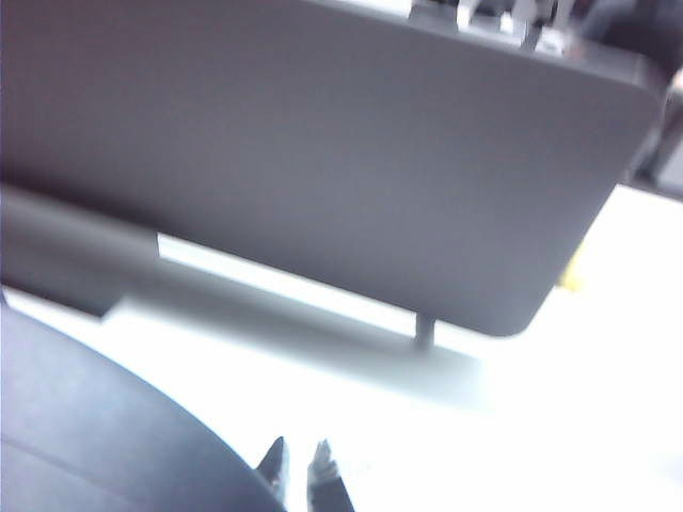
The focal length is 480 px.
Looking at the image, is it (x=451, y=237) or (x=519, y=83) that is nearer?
(x=519, y=83)

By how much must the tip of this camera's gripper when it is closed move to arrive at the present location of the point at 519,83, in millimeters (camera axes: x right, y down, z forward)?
(143, -170, 284)

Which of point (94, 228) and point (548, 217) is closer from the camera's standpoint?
point (548, 217)

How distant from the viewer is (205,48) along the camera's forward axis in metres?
0.442

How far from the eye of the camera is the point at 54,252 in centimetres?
56.7

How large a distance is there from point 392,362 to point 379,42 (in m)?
0.317

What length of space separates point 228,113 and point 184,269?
0.696 feet

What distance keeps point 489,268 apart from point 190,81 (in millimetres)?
338

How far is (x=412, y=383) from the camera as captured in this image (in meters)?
0.505

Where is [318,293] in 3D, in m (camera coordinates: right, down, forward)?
(-0.036, 0.049, 0.597)

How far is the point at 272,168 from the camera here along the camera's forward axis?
0.482 m

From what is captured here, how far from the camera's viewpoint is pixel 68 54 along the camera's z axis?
0.474 m

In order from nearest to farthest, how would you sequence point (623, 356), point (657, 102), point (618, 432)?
point (657, 102) < point (618, 432) < point (623, 356)

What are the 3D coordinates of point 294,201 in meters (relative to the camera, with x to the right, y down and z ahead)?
(-0.055, -0.055, 0.497)

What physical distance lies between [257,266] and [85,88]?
25.1 cm

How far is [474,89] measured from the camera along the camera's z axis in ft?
1.285

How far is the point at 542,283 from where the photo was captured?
47.5cm

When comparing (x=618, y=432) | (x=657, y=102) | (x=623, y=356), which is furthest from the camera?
(x=623, y=356)

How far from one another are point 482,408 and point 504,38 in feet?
1.131

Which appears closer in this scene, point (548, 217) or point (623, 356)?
point (548, 217)

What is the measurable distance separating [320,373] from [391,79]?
28.8 centimetres

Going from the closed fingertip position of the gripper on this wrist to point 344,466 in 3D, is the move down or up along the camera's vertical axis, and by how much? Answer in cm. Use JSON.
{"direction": "down", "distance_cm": 14.2}

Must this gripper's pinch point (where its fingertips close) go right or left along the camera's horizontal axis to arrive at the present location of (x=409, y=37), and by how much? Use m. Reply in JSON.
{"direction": "right", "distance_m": 0.058}

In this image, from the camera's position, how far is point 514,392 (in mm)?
523

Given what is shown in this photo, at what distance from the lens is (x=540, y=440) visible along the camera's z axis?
47.6 cm

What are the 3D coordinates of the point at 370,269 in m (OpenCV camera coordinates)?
(0.025, 0.016, 0.522)

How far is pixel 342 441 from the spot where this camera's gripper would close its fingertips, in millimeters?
360
